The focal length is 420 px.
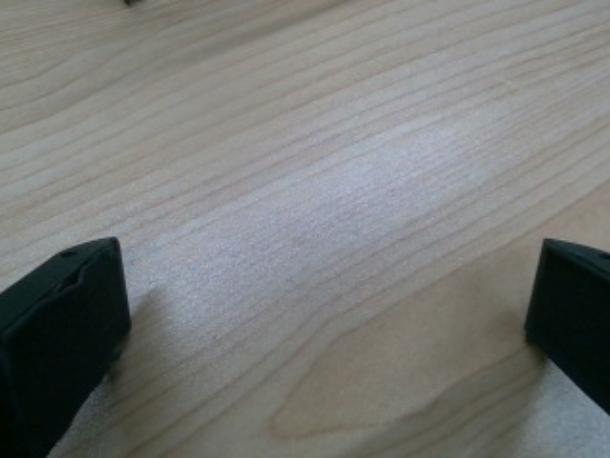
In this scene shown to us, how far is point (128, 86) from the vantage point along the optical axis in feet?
0.42

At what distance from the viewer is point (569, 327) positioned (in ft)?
0.26

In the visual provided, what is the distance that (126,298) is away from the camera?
0.09 metres

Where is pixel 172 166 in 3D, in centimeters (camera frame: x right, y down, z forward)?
(-3.8, -1.8, 11.6)

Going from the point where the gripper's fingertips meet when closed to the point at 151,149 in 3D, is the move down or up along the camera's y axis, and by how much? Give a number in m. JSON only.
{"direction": "up", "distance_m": 0.031}

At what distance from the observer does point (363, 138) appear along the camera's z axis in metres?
0.12

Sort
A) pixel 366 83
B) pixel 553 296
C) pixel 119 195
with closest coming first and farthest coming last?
pixel 553 296, pixel 119 195, pixel 366 83

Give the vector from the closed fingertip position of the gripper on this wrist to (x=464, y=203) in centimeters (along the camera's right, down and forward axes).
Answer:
(3.9, -1.5, 0.0)

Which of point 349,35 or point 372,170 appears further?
point 349,35

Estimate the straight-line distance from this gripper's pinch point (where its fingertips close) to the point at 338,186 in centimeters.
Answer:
2.0

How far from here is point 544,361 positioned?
96 millimetres

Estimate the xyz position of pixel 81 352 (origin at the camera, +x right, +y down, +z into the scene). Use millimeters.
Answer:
(-38, 21, 69)

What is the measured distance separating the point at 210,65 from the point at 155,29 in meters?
0.03

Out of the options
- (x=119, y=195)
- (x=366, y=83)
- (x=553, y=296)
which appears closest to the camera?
(x=553, y=296)

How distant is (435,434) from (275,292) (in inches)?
1.81

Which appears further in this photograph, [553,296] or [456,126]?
[456,126]

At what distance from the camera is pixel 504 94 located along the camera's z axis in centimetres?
13.3

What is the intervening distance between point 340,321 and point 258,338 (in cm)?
2.0

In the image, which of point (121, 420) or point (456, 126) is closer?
point (121, 420)

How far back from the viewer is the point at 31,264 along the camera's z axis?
0.10 metres

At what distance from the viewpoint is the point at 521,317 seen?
0.10 m

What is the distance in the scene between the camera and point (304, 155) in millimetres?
119

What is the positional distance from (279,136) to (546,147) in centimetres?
7.8

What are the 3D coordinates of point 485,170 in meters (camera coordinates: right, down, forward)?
(0.051, -0.016, 0.119)

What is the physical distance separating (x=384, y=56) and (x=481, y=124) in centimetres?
3.9

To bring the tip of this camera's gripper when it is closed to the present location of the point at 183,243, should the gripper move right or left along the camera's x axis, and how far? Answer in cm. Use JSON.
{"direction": "left", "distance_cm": 3.5}

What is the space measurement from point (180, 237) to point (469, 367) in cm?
7.6
